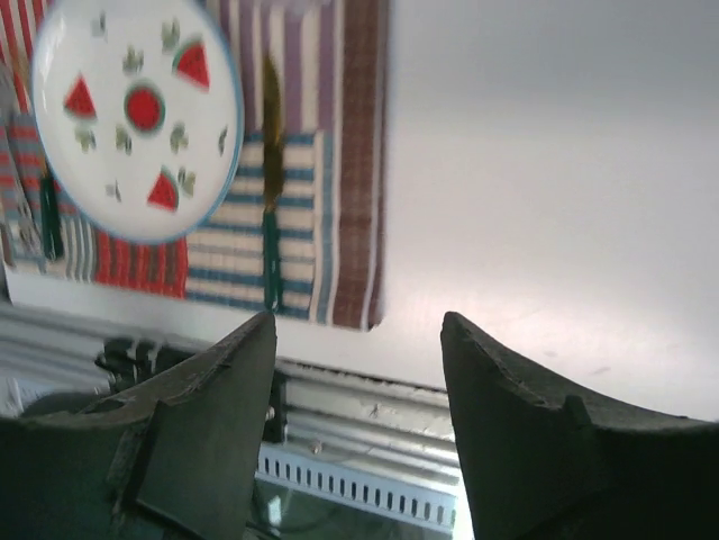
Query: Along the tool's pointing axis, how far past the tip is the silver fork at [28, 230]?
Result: Close to 224 mm.
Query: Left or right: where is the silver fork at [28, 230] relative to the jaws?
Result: The answer is left.
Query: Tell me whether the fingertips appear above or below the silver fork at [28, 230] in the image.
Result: In the image, the fingertips are below the silver fork at [28, 230].
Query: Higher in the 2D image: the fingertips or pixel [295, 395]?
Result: In the 2D image, the fingertips appear higher than pixel [295, 395].
